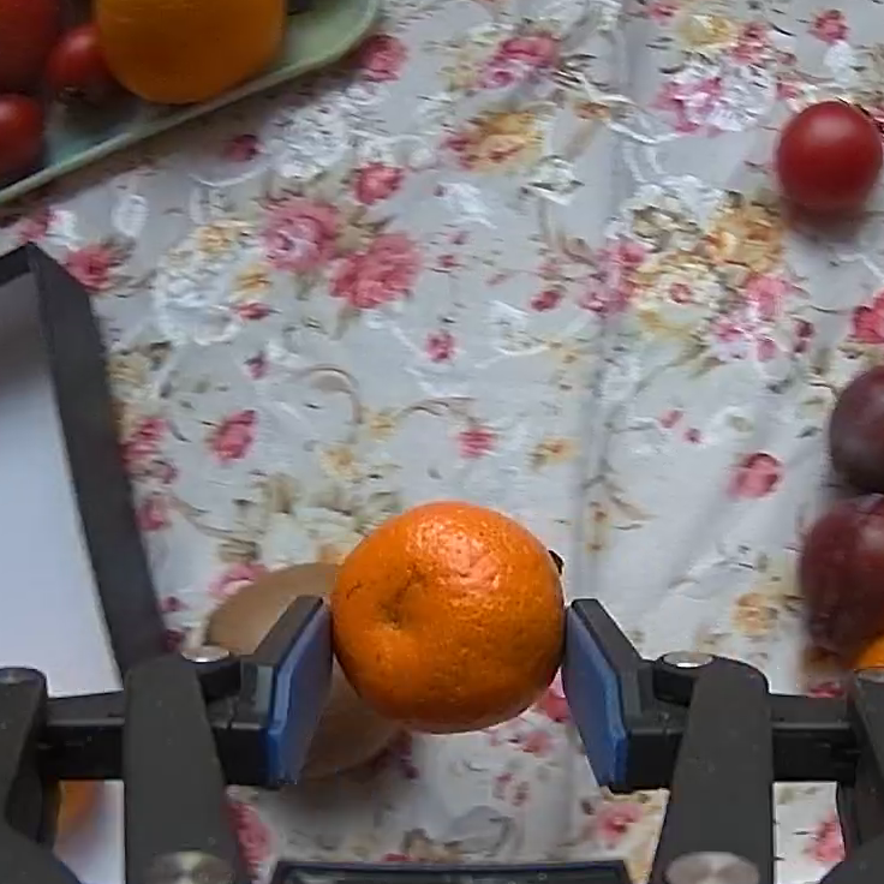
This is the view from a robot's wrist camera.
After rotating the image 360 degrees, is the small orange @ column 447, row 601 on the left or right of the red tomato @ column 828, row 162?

left

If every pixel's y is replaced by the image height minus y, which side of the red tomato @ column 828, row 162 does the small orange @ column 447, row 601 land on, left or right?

left

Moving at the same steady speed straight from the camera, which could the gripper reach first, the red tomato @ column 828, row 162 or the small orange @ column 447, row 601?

the small orange

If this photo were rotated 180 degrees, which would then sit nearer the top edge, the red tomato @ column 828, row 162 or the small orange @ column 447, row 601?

the small orange

